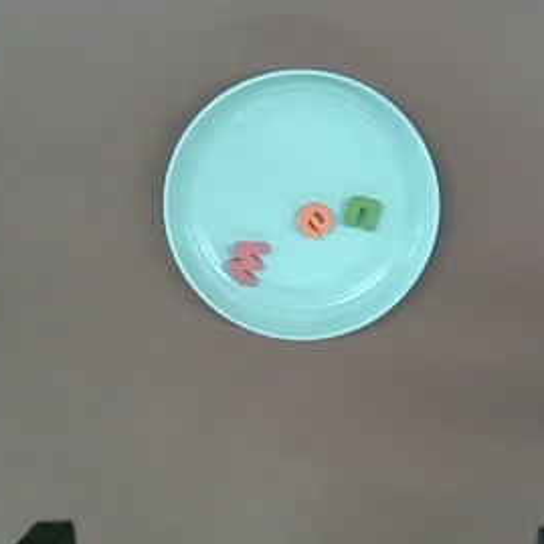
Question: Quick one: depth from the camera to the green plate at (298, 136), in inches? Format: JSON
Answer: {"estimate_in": 22.4}

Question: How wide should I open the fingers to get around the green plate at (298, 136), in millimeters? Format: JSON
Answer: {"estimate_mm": 199}

